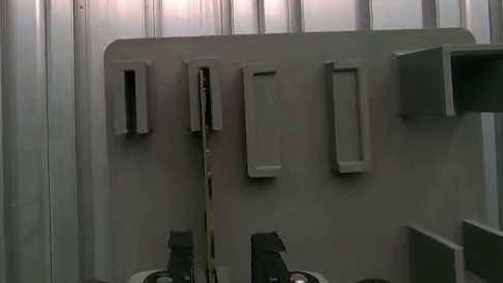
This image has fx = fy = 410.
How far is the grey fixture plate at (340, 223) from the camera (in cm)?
22.6
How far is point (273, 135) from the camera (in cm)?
21.5
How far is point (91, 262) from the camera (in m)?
0.225
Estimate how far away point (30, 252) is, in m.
0.223
